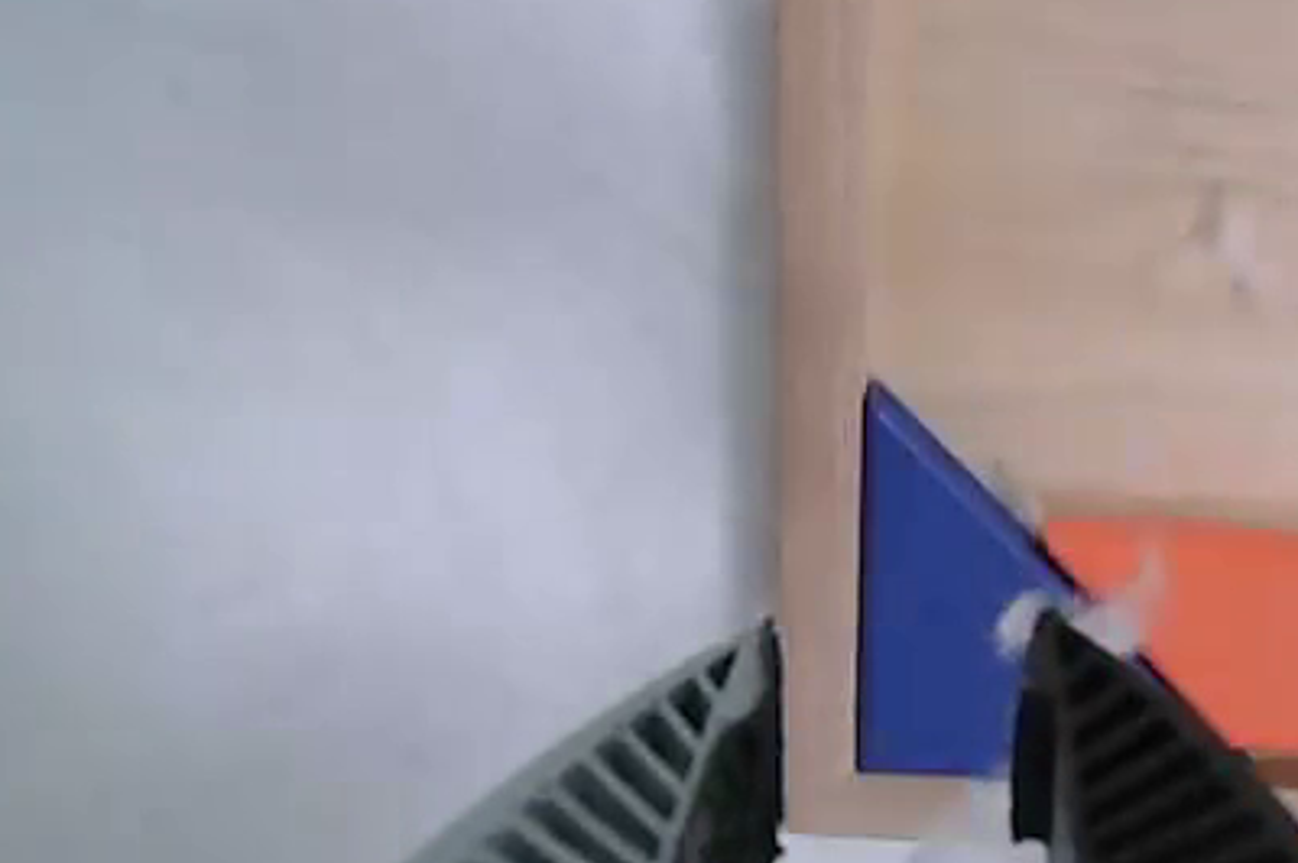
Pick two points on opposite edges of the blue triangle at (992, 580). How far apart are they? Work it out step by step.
Real size ≈ 2.4 cm
Edge pixels: (862, 578), (1067, 582)
Size in the image = √((1067 − 862)² + (582 − 578)²) = 205 px
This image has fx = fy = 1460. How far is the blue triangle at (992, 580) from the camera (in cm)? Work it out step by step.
Depth = focal length × real size / size in the image = 1460 × 2.4 / 205 = 17.1 cm
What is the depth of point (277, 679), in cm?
18.5
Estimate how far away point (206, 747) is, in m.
0.189
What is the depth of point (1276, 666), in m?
0.175
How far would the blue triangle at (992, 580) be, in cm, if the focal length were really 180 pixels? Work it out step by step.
Depth = focal length × real size / size in the image = 180 × 2.4 / 205 = 2.1 cm
